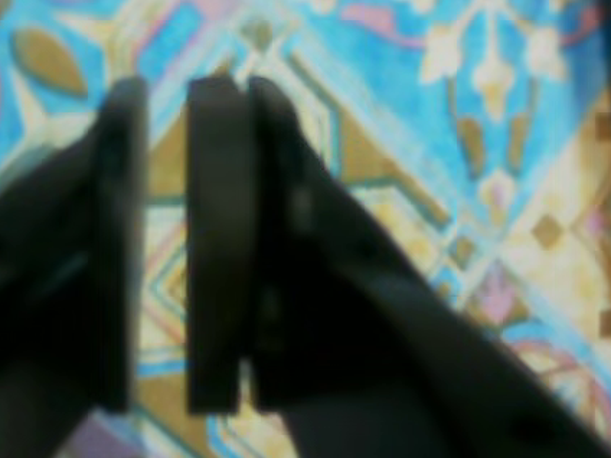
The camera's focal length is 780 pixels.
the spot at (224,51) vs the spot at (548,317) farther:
spot at (548,317)
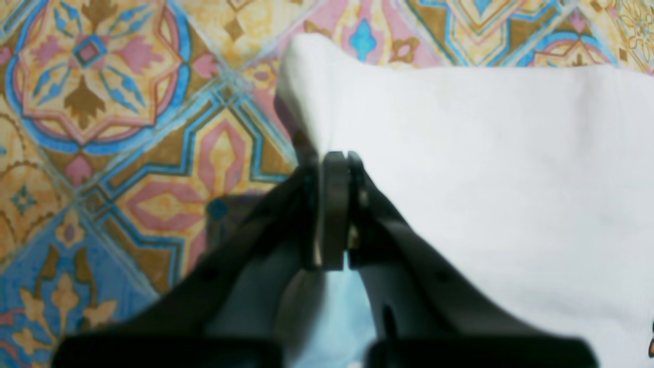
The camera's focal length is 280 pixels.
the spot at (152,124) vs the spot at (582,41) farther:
spot at (582,41)
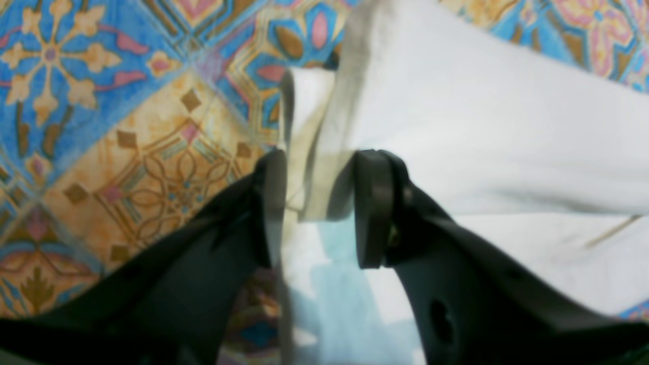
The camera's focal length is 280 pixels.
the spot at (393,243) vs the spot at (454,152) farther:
spot at (454,152)
